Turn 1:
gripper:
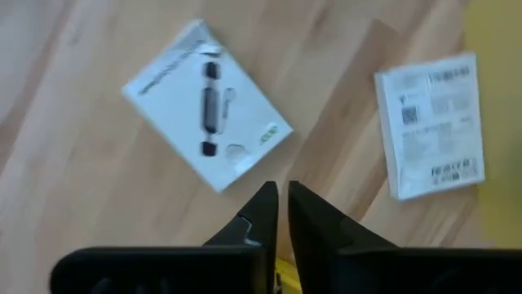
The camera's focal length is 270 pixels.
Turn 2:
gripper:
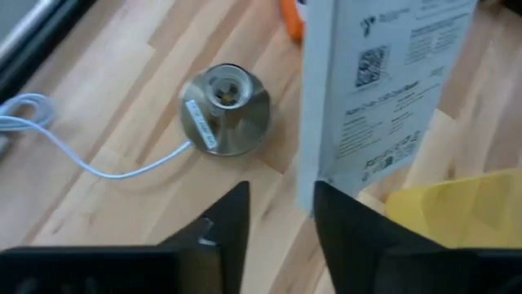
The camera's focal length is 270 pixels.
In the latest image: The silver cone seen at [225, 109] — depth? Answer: Looking through the camera, the silver cone seen at [225, 109] is about 21.8 centimetres away.
